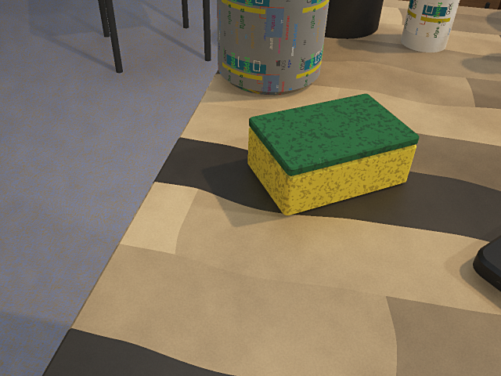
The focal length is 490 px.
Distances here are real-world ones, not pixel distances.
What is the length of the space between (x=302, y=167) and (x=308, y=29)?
0.484 feet

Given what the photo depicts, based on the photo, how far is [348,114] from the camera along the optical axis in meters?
0.309

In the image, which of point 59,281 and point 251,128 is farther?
point 59,281

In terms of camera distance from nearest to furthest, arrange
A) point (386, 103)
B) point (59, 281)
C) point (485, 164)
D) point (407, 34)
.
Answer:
point (485, 164)
point (386, 103)
point (407, 34)
point (59, 281)

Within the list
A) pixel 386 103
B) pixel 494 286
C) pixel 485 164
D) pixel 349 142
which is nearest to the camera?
pixel 494 286

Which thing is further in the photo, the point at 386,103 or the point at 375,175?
the point at 386,103

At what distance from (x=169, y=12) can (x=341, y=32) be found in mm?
2263

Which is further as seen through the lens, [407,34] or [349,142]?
[407,34]

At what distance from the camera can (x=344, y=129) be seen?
29.6 cm

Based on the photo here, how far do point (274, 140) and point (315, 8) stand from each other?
13.4 cm

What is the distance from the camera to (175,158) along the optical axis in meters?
0.330

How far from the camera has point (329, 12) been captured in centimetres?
47.8

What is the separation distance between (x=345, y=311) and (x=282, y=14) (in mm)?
218

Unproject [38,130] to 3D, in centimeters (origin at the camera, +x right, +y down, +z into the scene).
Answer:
(-72.6, -19.7, 167.8)

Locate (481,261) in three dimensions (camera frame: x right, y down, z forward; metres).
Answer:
(0.119, 0.038, 0.252)

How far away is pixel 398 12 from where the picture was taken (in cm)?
55.3

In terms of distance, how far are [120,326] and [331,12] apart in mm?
370

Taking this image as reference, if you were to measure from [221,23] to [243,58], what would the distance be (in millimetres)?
32

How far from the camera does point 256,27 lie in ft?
1.181

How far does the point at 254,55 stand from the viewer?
0.374 m

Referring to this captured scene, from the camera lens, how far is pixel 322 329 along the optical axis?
23.0 cm

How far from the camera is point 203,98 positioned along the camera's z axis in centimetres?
39.3

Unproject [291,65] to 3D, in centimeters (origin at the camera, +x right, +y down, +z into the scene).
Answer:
(3.2, -9.5, 38.0)
